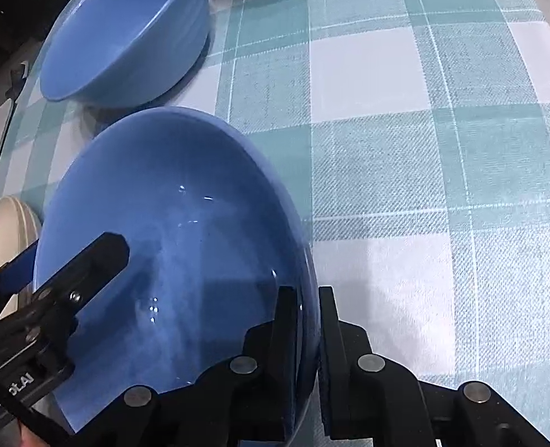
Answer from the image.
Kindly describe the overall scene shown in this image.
The view looks down on a surface covered with a checked cloth, where a smooth, rounded vessel stands close to the camera and a similar one is partly visible behind it. Dark mechanical fingers with visible screws extend in from the lower part of the frame. A pale, curved object is partly visible at the left edge.

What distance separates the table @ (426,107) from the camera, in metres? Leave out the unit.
0.186

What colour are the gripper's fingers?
Black.

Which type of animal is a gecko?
A gecko is a reptile, specifically a kind of lizard.

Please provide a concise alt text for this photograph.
A black robotic gripper is positioned at a blue bowl on a checked tablecloth.

